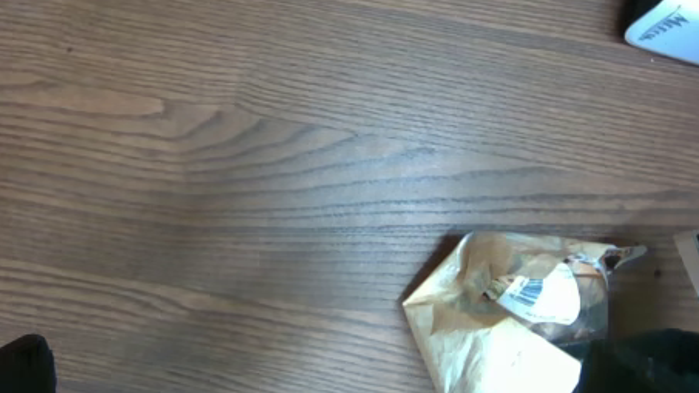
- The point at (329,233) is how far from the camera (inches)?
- 13.5 in
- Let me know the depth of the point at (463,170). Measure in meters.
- 0.355 m
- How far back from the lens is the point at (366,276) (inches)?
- 13.5 in
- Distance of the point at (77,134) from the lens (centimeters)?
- 32.4 cm
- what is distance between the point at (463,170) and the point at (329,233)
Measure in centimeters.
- 10.3 cm
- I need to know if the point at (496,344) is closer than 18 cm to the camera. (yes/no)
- no
